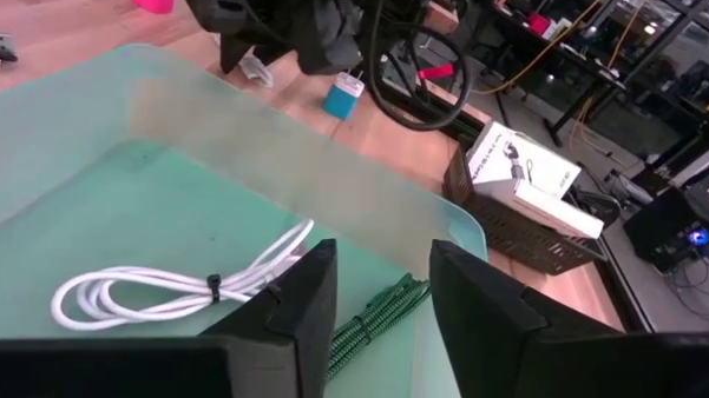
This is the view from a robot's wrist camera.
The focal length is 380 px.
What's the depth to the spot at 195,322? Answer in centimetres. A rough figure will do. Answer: 20 centimetres.
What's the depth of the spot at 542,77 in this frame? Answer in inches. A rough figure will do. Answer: 154 inches.
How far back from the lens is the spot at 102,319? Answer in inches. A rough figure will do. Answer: 7 inches.
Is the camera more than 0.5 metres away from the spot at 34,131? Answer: No.
